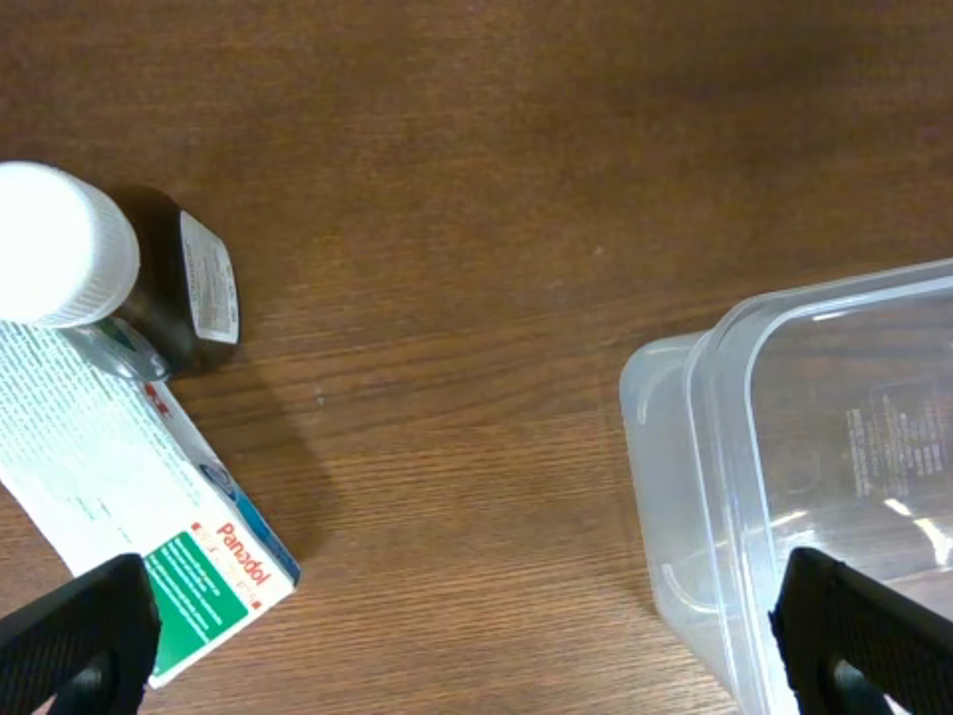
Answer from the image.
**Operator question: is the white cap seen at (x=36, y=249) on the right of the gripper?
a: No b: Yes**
a: No

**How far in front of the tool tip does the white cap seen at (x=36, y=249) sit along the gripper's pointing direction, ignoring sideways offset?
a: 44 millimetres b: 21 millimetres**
a: 44 millimetres

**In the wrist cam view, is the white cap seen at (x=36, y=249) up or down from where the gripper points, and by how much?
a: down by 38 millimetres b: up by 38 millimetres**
b: up by 38 millimetres

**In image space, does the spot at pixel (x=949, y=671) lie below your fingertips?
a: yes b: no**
a: yes

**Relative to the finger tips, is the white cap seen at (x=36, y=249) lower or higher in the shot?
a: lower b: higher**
b: higher

